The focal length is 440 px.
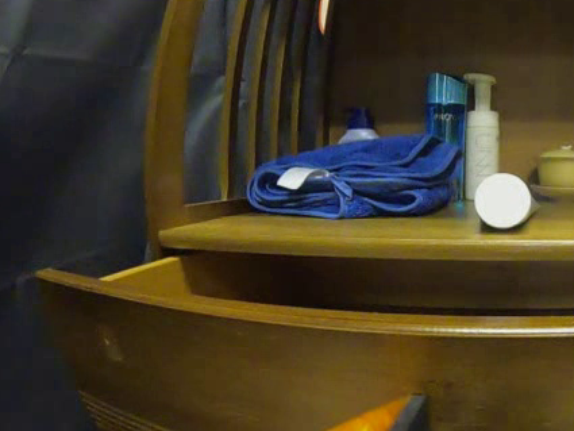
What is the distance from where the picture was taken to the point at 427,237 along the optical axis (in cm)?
27.2

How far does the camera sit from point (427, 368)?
0.149 metres

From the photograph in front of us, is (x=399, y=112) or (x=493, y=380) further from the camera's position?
(x=399, y=112)

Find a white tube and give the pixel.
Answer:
(503, 201)

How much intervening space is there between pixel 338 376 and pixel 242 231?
20.5cm

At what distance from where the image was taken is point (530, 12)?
0.503m

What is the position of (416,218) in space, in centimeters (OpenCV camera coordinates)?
(11.6, 0.3, 37.5)

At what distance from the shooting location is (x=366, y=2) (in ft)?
2.064

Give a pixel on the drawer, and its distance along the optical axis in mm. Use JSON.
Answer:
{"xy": [509, 369], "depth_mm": 133}

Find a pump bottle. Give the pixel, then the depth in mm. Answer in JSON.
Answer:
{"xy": [481, 133], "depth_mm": 523}

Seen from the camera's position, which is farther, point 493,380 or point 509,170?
point 509,170

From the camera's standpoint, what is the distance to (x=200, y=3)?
0.371 metres

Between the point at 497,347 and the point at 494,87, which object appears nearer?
the point at 497,347

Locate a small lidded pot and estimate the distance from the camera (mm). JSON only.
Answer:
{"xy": [567, 168], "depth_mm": 452}

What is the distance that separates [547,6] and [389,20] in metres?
0.247

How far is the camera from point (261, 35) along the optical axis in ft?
1.639

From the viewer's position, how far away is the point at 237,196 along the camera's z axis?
495mm

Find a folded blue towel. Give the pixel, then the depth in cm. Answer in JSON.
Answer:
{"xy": [357, 176], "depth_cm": 42.5}

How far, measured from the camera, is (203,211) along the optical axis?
0.429m

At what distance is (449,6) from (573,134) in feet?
0.990

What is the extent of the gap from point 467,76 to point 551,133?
0.505 ft

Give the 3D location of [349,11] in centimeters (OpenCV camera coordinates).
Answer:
(6.5, -37.6, 64.6)
